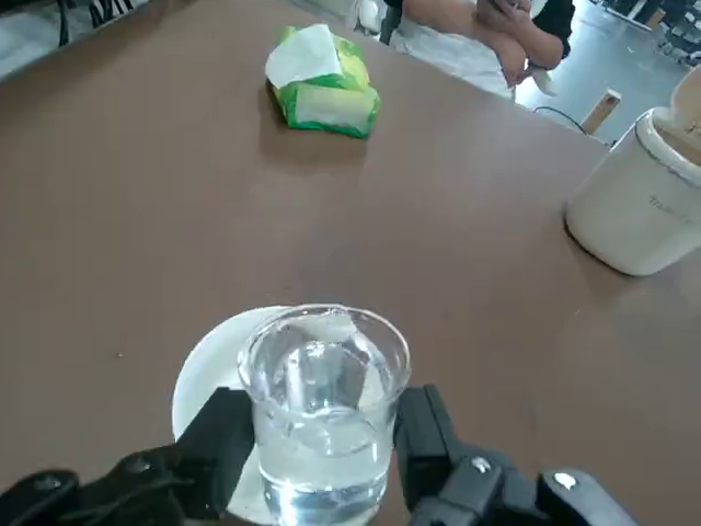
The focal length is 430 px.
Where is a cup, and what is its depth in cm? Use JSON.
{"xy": [324, 369], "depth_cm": 14.4}
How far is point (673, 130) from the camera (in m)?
0.460
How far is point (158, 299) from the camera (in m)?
0.294
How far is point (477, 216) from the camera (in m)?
0.468
